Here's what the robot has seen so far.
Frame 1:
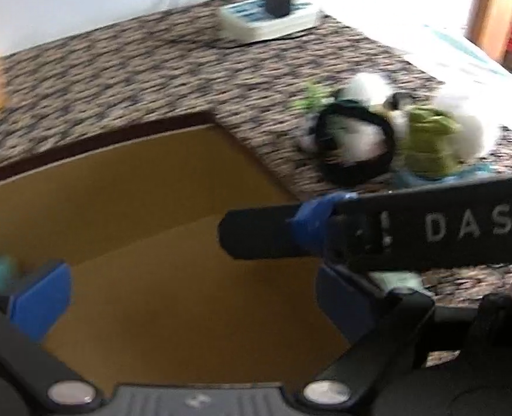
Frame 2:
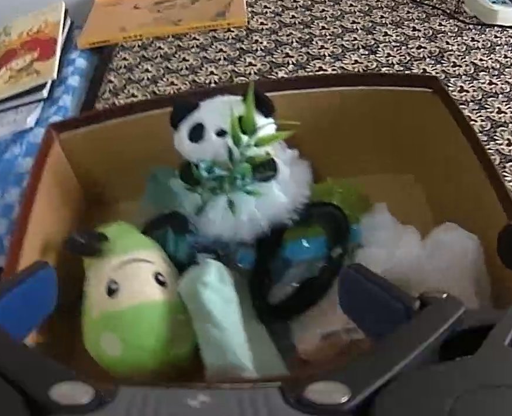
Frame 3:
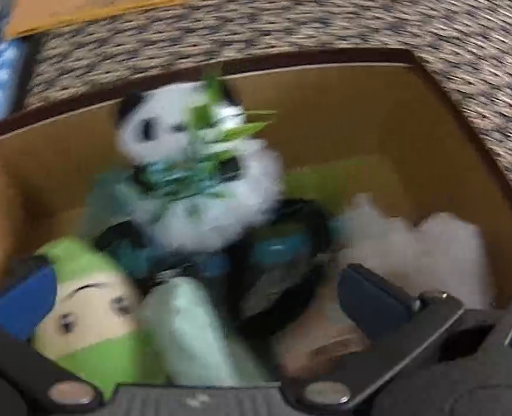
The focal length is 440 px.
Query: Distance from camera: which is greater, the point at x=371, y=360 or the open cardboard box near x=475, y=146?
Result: open cardboard box near x=475, y=146
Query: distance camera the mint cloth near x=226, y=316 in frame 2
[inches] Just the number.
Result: 9.8
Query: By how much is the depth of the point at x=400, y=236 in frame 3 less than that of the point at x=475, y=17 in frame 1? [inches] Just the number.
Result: 44.6
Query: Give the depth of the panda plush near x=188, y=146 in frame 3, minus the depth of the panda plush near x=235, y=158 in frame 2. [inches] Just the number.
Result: -2.0
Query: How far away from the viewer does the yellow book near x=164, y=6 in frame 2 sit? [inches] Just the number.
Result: 23.4
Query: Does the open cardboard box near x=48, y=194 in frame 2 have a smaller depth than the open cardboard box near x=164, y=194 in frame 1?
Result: yes
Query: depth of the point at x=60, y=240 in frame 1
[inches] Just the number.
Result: 12.4
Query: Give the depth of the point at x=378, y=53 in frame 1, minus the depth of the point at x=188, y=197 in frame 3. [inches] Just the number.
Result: 14.9
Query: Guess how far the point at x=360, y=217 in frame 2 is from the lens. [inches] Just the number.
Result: 12.2
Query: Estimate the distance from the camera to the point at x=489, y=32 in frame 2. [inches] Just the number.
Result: 21.0
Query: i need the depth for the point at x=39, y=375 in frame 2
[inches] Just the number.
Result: 2.5
